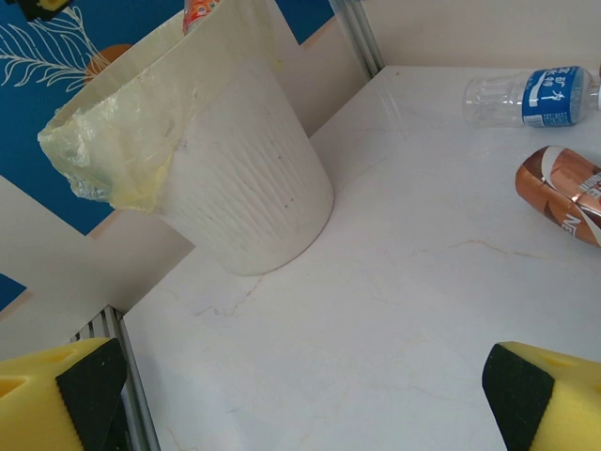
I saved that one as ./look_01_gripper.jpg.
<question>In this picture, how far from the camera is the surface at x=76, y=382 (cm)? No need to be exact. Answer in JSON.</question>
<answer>{"result_cm": 8}</answer>
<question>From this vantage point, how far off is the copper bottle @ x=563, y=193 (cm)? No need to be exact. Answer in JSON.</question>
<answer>{"result_cm": 32}</answer>
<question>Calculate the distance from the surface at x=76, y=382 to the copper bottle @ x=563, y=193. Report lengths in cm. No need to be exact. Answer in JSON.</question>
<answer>{"result_cm": 37}</answer>
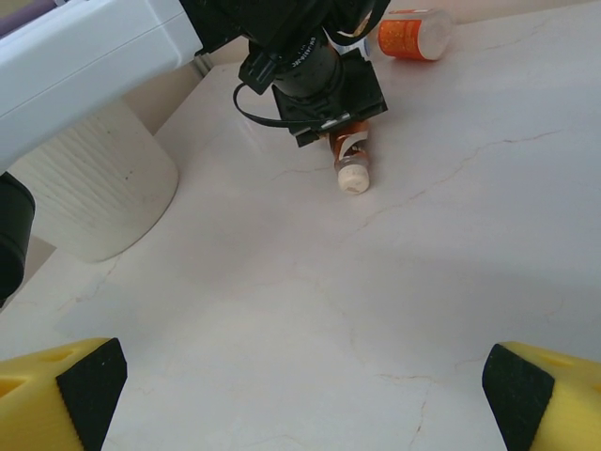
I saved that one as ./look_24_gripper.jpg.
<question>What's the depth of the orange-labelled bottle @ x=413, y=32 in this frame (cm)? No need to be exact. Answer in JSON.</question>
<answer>{"result_cm": 45}</answer>
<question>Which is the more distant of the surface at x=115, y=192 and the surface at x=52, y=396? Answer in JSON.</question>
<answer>{"result": "surface at x=115, y=192"}</answer>
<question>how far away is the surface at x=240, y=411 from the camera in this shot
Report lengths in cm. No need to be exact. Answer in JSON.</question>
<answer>{"result_cm": 31}</answer>
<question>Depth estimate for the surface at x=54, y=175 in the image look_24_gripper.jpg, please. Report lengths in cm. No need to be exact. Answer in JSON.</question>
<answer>{"result_cm": 44}</answer>
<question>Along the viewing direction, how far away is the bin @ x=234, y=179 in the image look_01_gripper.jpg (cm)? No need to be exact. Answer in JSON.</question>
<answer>{"result_cm": 41}</answer>
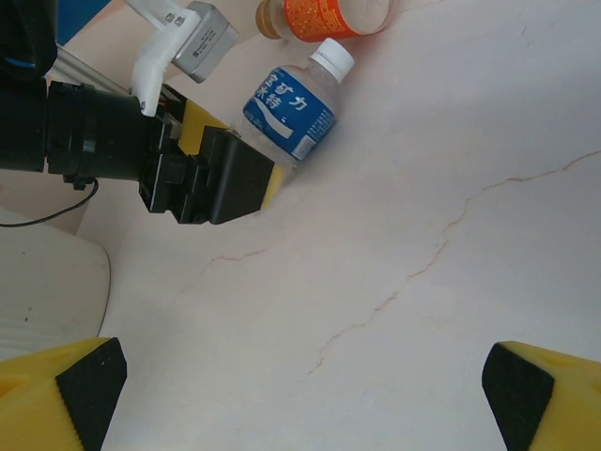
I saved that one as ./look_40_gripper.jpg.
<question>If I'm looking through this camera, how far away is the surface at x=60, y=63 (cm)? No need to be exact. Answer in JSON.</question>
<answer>{"result_cm": 64}</answer>
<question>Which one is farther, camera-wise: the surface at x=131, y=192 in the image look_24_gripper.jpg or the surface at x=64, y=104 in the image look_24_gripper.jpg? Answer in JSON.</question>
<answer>{"result": "surface at x=131, y=192 in the image look_24_gripper.jpg"}</answer>
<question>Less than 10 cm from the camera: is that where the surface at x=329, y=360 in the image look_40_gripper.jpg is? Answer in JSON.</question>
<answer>{"result": false}</answer>
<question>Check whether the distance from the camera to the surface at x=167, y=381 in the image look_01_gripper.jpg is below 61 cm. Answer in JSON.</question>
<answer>{"result": true}</answer>
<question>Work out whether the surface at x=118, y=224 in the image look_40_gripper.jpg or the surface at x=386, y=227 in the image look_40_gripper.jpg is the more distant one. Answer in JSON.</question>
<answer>{"result": "surface at x=118, y=224 in the image look_40_gripper.jpg"}</answer>
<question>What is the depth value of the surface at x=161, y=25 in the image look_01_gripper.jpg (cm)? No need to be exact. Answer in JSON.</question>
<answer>{"result_cm": 52}</answer>
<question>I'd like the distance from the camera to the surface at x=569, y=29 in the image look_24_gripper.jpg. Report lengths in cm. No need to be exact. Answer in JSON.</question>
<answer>{"result_cm": 41}</answer>
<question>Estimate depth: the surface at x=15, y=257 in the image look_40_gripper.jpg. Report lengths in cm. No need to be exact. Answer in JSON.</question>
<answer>{"result_cm": 39}</answer>
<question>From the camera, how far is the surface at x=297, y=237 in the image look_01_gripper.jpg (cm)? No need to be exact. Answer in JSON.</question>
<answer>{"result_cm": 50}</answer>
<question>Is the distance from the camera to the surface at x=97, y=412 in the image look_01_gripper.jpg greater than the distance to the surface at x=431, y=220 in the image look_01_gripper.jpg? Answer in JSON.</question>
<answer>{"result": false}</answer>
